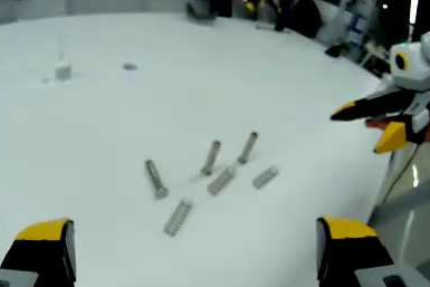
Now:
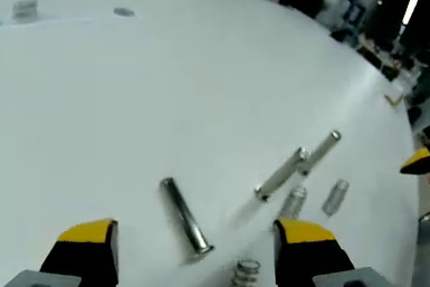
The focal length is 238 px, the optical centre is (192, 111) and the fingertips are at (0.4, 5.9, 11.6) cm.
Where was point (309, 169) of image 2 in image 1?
[246, 158]
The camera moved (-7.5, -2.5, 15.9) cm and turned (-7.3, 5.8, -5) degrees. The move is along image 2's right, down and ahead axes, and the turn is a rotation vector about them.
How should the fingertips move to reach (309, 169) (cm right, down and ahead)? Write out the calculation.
Match in image 1: (246, 158)
Lens distortion: too large to triangulate
Depth by eye ≈ 21.8 cm
Right of the camera ≈ 12.0 cm
Down from the camera ≈ 5.9 cm
From the fingertips = (right, down, depth) - fingertips = (12.0, 5.9, 21.8) - (0.4, 5.9, 11.6) = (11.6, 0.0, 10.2) cm
Between the fingers? no
